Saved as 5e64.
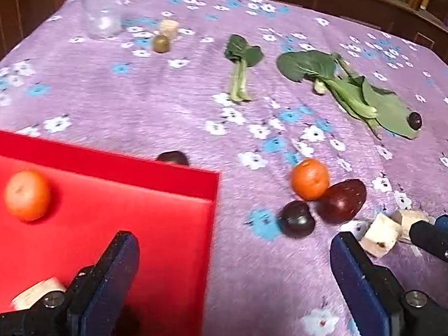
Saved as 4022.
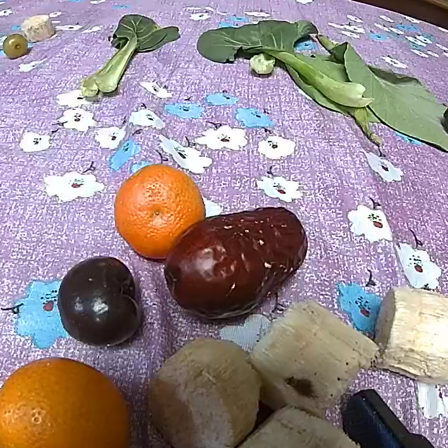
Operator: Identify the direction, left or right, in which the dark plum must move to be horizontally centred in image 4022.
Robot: right
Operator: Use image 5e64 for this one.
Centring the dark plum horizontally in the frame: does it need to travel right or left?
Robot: left
